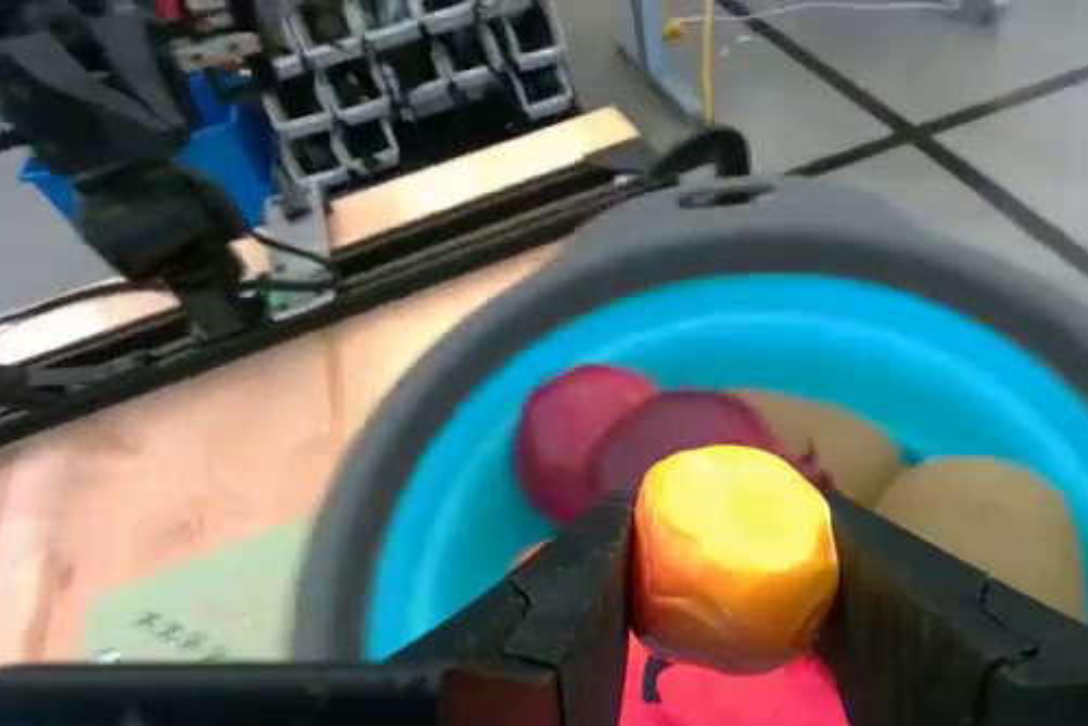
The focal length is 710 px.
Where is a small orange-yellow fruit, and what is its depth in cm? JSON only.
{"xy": [735, 534], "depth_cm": 8.9}
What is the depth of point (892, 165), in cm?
203.6
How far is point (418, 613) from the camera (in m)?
0.171
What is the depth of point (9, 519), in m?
0.487
